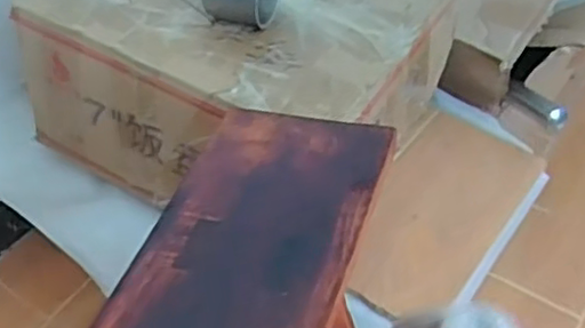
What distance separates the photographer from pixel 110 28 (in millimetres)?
681

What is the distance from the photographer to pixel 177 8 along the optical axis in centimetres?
72.2

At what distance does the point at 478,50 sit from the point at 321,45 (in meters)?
0.277

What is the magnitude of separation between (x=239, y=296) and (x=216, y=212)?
84mm

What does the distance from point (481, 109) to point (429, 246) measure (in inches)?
10.71

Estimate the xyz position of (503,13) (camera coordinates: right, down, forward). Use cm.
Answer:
(25.0, -18.0, 90.7)

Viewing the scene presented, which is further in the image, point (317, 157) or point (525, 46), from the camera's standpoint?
point (525, 46)

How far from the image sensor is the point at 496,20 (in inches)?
35.72

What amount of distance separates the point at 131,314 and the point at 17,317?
0.609 meters

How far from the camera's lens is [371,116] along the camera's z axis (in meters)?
0.687

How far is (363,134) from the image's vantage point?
577 mm

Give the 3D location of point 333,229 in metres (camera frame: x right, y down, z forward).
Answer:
(0.027, 0.044, 0.503)

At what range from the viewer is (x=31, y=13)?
691 mm

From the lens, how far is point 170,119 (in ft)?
2.220

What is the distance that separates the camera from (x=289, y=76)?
0.658 metres

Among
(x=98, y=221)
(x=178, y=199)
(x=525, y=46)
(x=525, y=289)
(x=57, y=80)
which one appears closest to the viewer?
(x=178, y=199)

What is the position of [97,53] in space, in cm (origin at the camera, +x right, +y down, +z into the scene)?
(-18.5, -10.5, 68.1)

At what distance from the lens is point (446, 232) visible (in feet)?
2.668

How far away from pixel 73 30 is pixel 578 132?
87.4 centimetres

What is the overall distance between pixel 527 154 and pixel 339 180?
1.499ft

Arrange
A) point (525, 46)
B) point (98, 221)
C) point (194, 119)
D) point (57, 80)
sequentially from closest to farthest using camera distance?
point (194, 119), point (57, 80), point (98, 221), point (525, 46)

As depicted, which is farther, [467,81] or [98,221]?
[467,81]
